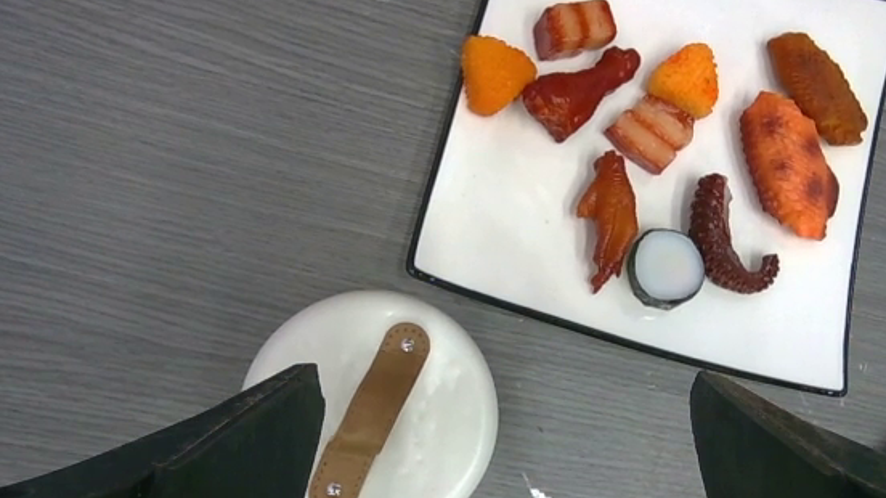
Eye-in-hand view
(1) how far is the hand from the white plate near [530, 227] at the finger tips
[m] Digits only.
Solution: 0.147
(2) Tell me whether the white lid near [434, 436] is left or right of the end effector.
Solution: left
(3) How far past the fingertips, in the pointing direction, is the white lid near [434, 436]? [m] Digits only.
Solution: 0.042
